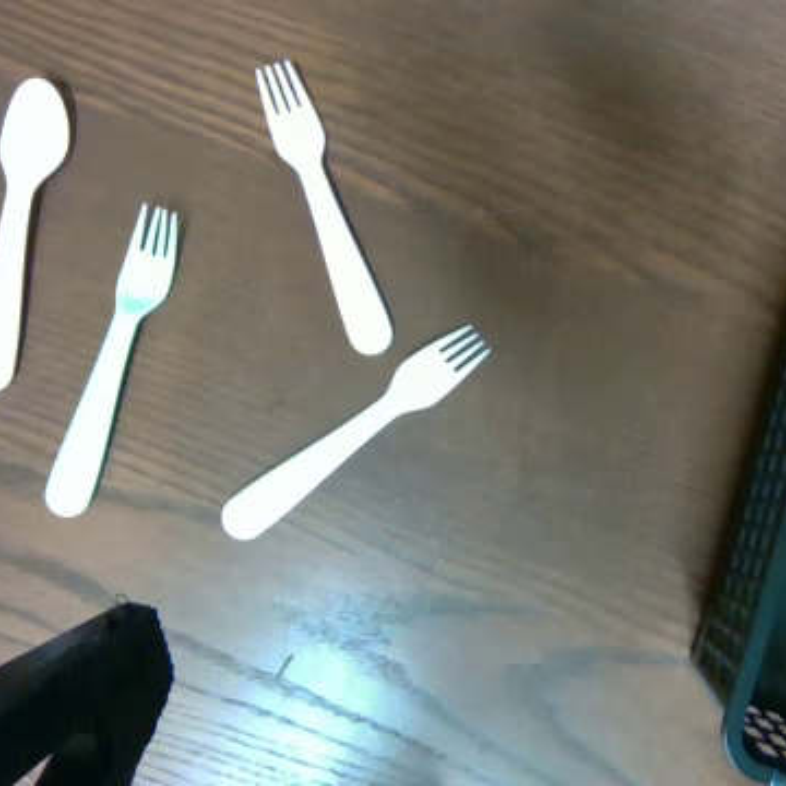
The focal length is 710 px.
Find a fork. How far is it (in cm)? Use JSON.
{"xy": [431, 372], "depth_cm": 36.6}
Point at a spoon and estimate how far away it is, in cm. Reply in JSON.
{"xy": [33, 143], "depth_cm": 36.4}
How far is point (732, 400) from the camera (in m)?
0.379
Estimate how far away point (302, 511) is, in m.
0.361
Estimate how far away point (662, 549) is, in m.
0.370
